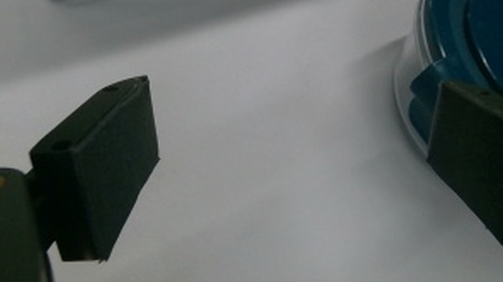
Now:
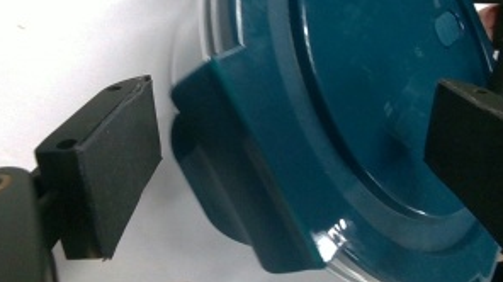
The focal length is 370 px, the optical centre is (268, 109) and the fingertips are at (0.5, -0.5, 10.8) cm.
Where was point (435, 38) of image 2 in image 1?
out of view
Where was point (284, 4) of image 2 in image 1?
[463, 37]
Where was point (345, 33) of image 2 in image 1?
out of view
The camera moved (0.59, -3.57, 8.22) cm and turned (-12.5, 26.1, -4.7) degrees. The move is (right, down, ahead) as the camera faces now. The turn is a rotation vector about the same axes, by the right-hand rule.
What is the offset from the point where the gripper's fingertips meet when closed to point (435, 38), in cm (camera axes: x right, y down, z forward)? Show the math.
Same point in image 1: out of view, so can't triangulate
Depth by eye ≈ 12.7 cm
Right of the camera = (x - centre x) * depth / focal length = (435 - 268) * 12.7 / 370 = 5.7 cm
Down from the camera = (y - centre y) * depth / focal length = (38 - 109) * 12.7 / 370 = -2.4 cm
Offset = (right, down, depth) - fingertips = (5.7, -2.4, 12.7) - (0.5, -0.5, 10.8) = (5.2, -1.9, 1.9) cm
If I closed now, would that point be between the fingertips? no
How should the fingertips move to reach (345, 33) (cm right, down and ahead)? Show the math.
Same point in image 1: out of view, so can't triangulate
Depth by eye ≈ 9.4 cm
Right of the camera = (x - centre x) * depth / focal length = (345 - 268) * 9.4 / 370 = 2.0 cm
Down from the camera = (y - centre y) * depth / focal length = (33 - 109) * 9.4 / 370 = -1.9 cm
Offset = (right, down, depth) - fingertips = (2.0, -1.9, 9.4) - (0.5, -0.5, 10.8) = (1.5, -1.4, -1.4) cm
If I closed now, would that point be between the fingertips? no
